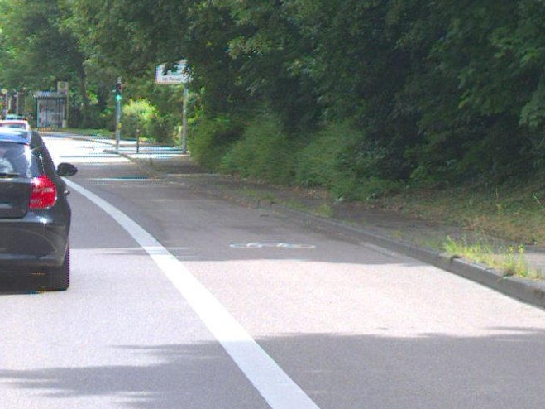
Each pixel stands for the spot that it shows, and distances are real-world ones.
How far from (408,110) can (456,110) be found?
5.13 meters

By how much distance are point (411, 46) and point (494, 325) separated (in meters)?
28.0

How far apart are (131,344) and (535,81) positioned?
21743 mm

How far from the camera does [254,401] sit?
15.6 meters

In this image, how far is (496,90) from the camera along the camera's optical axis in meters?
39.8

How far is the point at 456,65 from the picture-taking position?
4488 cm

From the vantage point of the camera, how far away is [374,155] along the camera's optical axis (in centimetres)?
4894

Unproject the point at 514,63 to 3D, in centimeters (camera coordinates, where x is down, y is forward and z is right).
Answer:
(-194, 3945, 335)

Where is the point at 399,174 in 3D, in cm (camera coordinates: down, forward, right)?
(-50, 4764, 213)

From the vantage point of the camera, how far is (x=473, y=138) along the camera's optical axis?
1808 inches

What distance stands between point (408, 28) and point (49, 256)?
84.9 feet

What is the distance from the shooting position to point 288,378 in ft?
55.6

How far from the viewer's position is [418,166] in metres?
47.7

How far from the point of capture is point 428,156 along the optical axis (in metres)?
48.2

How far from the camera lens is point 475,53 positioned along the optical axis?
39471 mm

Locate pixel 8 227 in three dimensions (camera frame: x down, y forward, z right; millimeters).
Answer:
(187, 23418, -2186)
